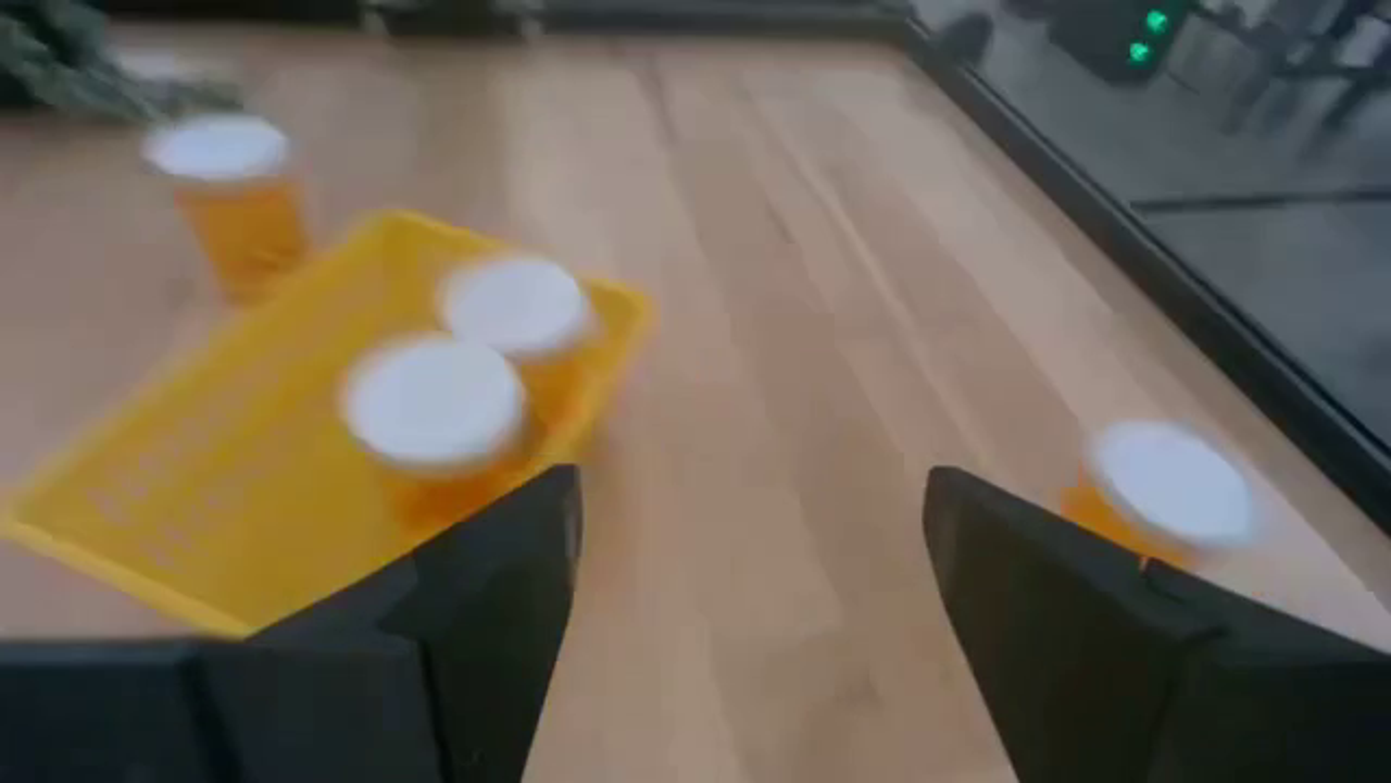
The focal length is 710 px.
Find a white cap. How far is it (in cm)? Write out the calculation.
Location: (431, 394)
Opposite edges: (344, 408), (524, 395)
Span in pixels = √((524 − 344)² + (408 − 395)²) = 180 px
True span ≈ 4.6 cm
Depth = focal length × true span ÷ span in pixels = 710 × 4.6 ÷ 180 = 18.1 cm
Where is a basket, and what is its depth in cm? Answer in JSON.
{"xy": [214, 507], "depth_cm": 21.4}
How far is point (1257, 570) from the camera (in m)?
0.278
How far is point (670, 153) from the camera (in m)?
0.435
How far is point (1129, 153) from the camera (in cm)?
263.6
